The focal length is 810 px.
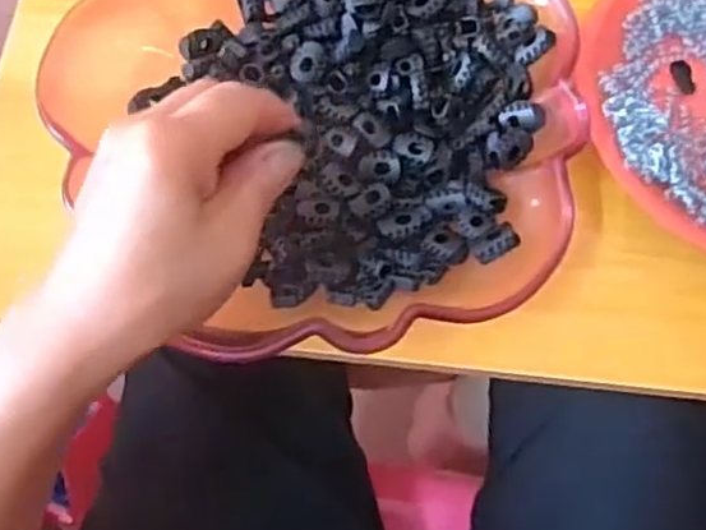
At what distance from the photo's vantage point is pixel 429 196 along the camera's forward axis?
1.325ft

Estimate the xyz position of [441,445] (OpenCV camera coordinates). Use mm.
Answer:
(81, 165, 756)

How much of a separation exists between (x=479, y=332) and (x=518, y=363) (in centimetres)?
2.5

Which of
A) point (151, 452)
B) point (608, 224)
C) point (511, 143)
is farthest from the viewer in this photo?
point (151, 452)

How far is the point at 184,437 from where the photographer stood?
48.8 cm

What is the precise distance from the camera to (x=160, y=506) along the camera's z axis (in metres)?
0.480

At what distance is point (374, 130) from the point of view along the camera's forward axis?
410 mm

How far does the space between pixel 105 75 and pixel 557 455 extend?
0.301 meters

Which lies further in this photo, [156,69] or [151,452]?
[151,452]

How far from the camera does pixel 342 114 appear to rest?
1.340 feet

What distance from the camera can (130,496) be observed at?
18.64 inches

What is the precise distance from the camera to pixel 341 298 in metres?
0.374

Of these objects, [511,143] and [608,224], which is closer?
[511,143]

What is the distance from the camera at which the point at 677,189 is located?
41.0 cm

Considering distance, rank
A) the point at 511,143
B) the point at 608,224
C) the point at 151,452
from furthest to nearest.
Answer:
1. the point at 151,452
2. the point at 608,224
3. the point at 511,143

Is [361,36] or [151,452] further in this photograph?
[151,452]

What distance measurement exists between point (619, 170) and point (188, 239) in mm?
236

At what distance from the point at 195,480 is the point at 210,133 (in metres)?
0.278

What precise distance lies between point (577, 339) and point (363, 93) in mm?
165

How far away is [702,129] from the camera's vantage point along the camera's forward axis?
43.5 centimetres

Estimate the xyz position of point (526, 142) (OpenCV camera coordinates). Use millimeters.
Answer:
(84, -59, 386)

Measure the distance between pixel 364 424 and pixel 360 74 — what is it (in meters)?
0.511

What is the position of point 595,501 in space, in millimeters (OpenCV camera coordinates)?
(122, 118, 416)
